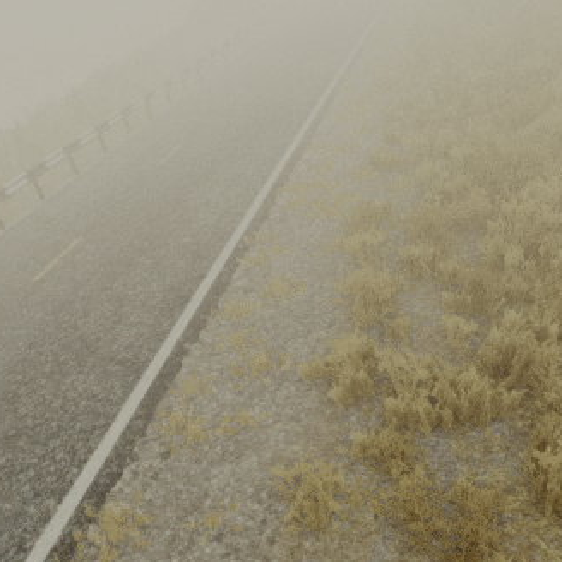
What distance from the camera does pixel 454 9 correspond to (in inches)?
840

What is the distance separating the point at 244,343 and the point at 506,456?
3143mm

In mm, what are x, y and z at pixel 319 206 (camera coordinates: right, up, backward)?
(571, 1191, -9597)

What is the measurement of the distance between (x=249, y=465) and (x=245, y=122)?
1265 cm

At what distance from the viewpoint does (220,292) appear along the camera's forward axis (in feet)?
25.7

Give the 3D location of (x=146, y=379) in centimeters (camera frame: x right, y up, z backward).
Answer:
(-157, -115, -613)

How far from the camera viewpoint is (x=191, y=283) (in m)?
8.05

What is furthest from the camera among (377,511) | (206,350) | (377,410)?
(206,350)

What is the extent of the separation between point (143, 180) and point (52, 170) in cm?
709

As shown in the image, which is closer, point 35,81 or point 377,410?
point 377,410

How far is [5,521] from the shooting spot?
4513mm

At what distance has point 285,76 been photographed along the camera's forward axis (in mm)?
20528

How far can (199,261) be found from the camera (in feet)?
28.4

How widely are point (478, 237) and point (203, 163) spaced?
7.51 meters

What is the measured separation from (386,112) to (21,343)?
9107 mm

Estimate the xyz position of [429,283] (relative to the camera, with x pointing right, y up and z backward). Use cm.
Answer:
(171, -7, -692)

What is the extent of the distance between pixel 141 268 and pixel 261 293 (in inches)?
96.2

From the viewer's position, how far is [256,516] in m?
4.32

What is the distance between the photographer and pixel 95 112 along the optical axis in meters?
22.1

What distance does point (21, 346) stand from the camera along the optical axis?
733 centimetres

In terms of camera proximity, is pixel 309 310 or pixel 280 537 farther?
pixel 309 310

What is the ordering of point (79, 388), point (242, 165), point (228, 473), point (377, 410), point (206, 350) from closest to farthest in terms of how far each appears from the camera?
point (228, 473), point (377, 410), point (79, 388), point (206, 350), point (242, 165)
